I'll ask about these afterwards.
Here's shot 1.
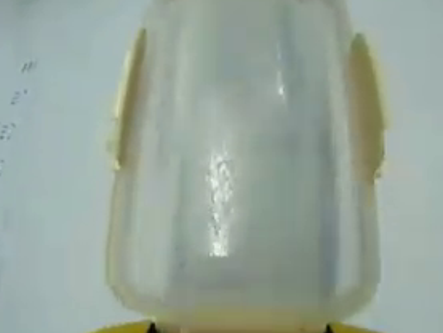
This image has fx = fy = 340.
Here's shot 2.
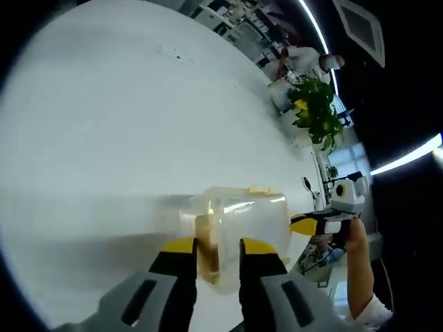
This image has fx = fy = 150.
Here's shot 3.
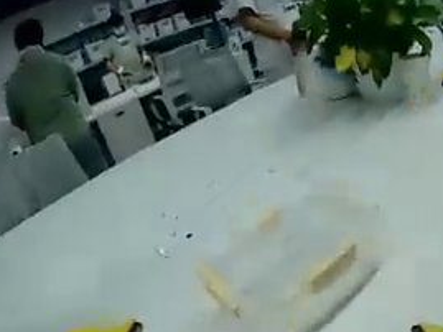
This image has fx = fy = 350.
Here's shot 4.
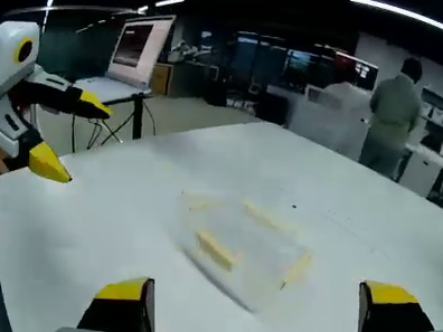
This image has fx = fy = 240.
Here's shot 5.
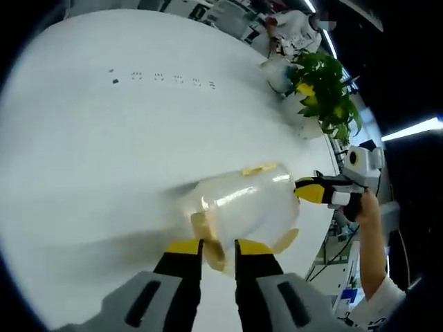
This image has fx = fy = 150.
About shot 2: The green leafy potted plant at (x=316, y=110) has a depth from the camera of 47.3 centimetres.
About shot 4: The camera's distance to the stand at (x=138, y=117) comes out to 89.8 centimetres.
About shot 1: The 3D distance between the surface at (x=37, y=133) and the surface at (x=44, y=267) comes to 13.5 centimetres.
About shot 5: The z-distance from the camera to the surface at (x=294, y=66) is 39.8 centimetres.
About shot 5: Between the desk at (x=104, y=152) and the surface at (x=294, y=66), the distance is 63.2 centimetres.
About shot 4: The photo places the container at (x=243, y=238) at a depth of 39.9 centimetres.
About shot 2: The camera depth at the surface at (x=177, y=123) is 21.6 centimetres.
